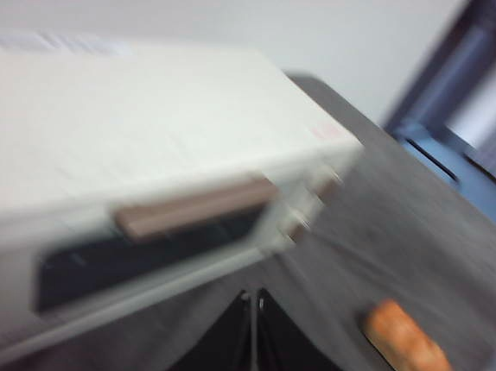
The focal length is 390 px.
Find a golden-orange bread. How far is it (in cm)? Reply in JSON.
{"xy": [405, 344], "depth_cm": 46.6}
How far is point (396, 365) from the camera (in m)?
0.476
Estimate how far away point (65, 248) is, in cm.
25.8
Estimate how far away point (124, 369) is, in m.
0.369
